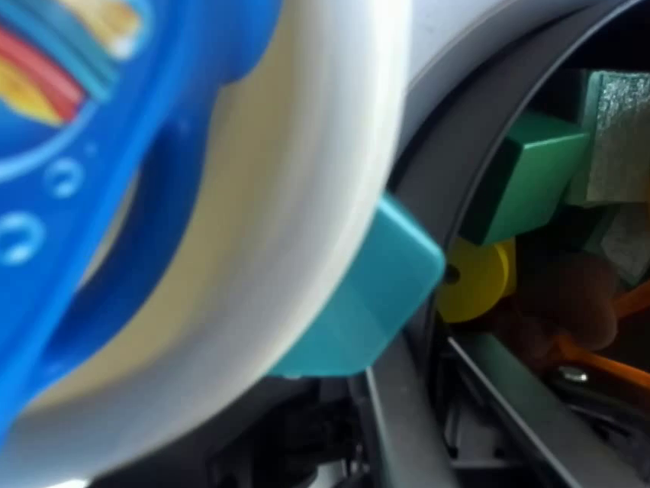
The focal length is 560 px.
the surface at column 493, row 434 depth (cm):
11
the surface at column 490, row 33 camera distance (cm):
15
distance the surface at column 410, row 476 to the surface at column 165, row 417 (cm):
4
the surface at column 410, row 476 camera distance (cm):
8
range to the surface at column 133, row 464 (cm):
9
the surface at column 355, row 331-to-surface at column 428, row 35 depth gap (cm):
6
